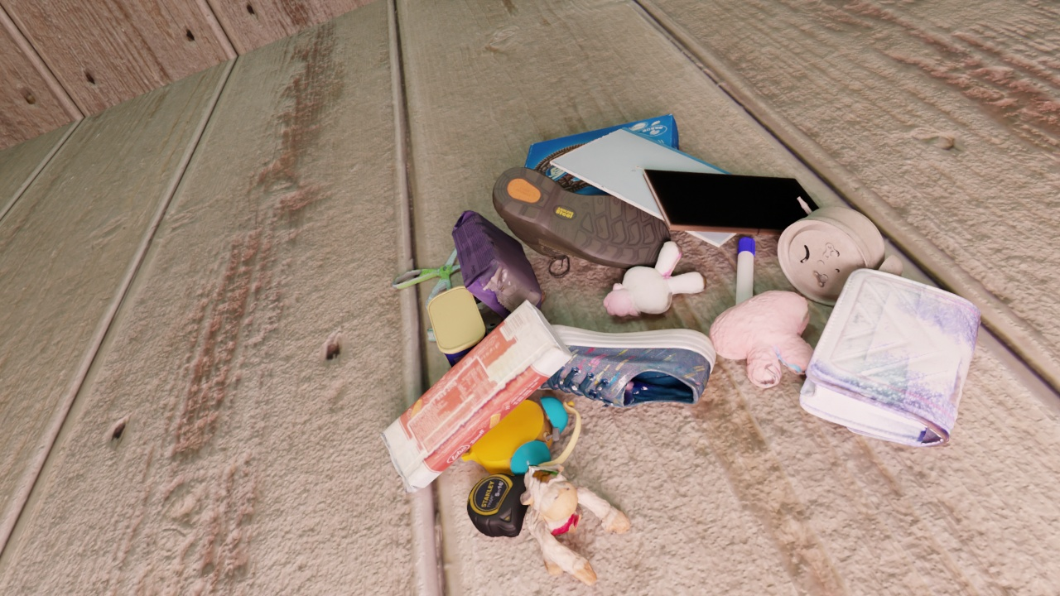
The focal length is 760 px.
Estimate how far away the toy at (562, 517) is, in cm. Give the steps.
Edge pixels: (530, 468), (627, 531)
Real size ~ 10.3 cm
Apparent size = sqrt((627 - 530)**2 + (531 - 468)**2) = 116 px
Depth = focal length * real size / apparent size = 760 * 10.3 / 116 = 67.5 cm
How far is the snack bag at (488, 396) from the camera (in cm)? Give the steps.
Edge pixels: (394, 466), (551, 327)
Real size ~ 21.9 cm
Apparent size = sqrt((551 - 394)**2 + (466 - 327)**2) = 210 px
Depth = focal length * real size / apparent size = 760 * 21.9 / 210 = 79.3 cm
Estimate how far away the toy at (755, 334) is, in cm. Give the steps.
Edge pixels: (713, 347), (811, 347)
Real size ~ 10.1 cm
Apparent size = 811 - 713 = 98 px
Depth = focal length * real size / apparent size = 760 * 10.1 / 98 = 78.3 cm
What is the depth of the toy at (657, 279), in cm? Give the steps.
Edge pixels: (606, 309), (681, 253)
Real size ~ 11.3 cm
Apparent size = sqrt((681 - 606)**2 + (309 - 253)**2) = 94 px
Depth = focal length * real size / apparent size = 760 * 11.3 / 94 = 91.4 cm
